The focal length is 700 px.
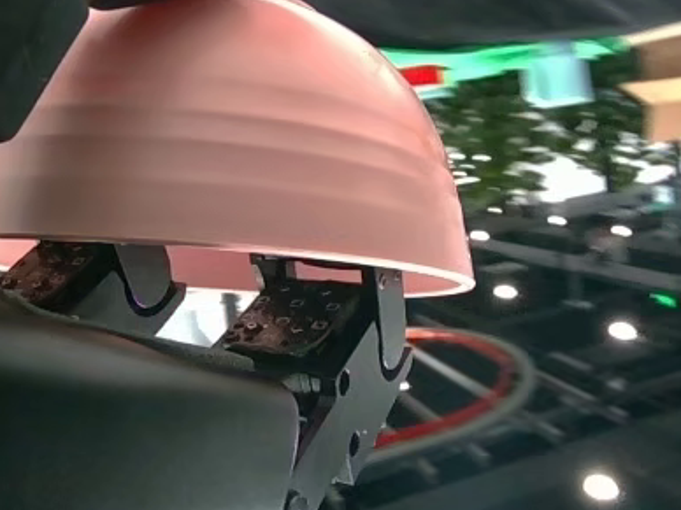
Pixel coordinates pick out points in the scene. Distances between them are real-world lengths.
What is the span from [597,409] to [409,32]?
422.3 centimetres

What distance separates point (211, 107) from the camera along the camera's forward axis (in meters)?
0.109

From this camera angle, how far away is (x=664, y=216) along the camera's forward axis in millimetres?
4974

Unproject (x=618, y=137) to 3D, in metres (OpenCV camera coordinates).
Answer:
(1.418, -0.604, 3.561)

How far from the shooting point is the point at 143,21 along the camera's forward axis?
115 millimetres

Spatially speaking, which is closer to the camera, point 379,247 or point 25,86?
point 25,86

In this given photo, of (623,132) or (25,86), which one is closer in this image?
(25,86)

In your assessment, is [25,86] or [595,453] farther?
[595,453]

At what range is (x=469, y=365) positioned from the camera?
5.341 metres

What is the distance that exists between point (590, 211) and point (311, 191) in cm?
556.5

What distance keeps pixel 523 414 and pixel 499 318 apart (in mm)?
1304

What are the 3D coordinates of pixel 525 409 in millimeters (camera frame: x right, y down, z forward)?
(1230, 1024, 4754)

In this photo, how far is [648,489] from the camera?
3.889 meters

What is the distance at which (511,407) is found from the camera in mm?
4805

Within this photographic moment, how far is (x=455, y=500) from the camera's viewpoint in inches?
163.75

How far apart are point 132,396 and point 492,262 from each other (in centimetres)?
580.6

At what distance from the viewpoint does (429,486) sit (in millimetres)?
4587

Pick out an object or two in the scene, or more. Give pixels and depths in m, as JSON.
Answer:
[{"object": "held bowl", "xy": [218, 151], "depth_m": 0.108}]
